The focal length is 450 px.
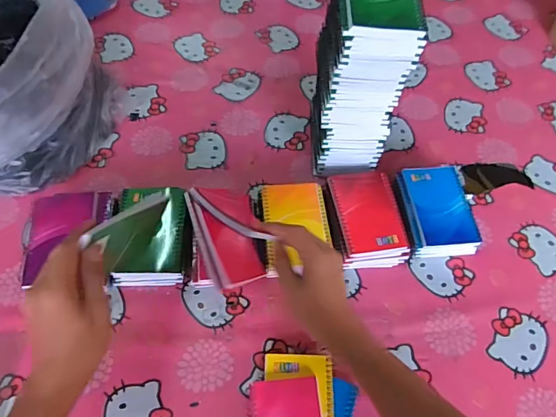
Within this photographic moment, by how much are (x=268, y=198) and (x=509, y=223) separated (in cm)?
37.5

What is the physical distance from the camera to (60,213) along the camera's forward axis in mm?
605

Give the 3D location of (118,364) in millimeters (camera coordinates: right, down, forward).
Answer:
(-197, 193, 560)

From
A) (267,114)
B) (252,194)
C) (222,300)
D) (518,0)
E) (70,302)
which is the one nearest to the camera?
(70,302)

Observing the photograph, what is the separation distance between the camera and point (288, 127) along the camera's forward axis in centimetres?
78.3

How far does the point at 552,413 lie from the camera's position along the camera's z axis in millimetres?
554

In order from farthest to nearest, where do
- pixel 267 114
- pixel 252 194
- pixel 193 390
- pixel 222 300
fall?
pixel 267 114
pixel 252 194
pixel 222 300
pixel 193 390

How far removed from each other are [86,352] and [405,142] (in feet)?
1.960

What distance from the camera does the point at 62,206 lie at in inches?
23.97

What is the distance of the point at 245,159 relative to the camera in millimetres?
741

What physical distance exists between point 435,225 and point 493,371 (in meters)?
0.201

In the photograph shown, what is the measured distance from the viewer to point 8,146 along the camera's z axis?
630 mm

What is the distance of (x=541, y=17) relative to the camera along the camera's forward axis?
101.7 centimetres

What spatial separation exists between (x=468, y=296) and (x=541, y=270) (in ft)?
0.417

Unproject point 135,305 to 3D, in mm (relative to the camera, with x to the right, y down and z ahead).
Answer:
(-188, 127, 598)

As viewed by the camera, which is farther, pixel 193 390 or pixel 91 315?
pixel 193 390

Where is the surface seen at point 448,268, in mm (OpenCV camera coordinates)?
(245, 87, 651)

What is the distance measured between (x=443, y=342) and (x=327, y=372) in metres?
0.164

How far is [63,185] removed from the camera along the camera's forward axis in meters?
0.685

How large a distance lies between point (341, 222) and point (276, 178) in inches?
5.57

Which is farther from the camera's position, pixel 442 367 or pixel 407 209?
pixel 407 209

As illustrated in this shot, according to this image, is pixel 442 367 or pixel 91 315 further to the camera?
pixel 442 367

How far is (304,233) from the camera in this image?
476 mm
